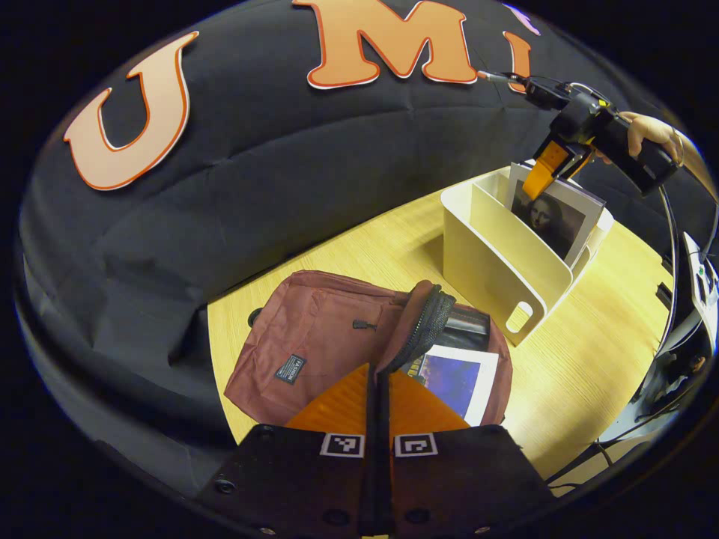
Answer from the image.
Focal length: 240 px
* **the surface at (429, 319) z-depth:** 0.157 m.
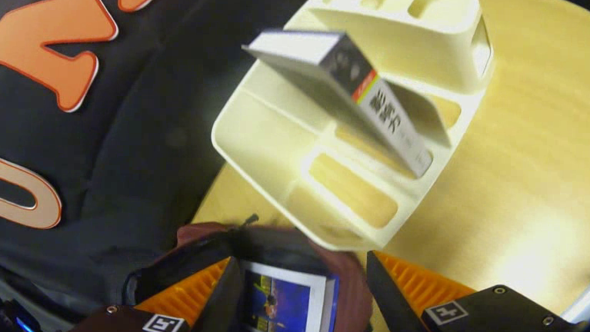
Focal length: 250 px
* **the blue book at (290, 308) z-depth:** 0.299 m.
